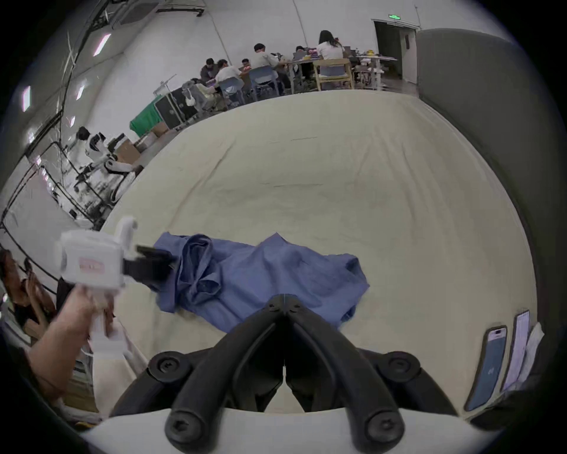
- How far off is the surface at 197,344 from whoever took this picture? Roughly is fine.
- 22 centimetres
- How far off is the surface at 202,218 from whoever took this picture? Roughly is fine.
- 39 centimetres
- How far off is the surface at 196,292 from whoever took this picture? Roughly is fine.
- 24 centimetres
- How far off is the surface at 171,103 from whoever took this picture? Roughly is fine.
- 321 centimetres
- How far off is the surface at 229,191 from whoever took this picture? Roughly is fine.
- 42 centimetres
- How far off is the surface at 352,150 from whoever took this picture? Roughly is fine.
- 40 centimetres
